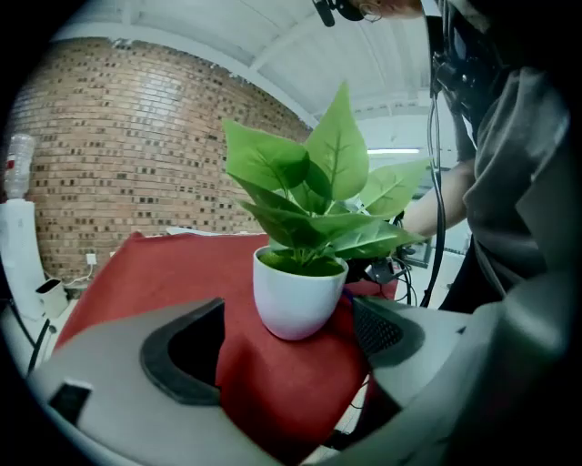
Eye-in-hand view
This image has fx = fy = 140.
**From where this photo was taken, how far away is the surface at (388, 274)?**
That's 22.3 cm.

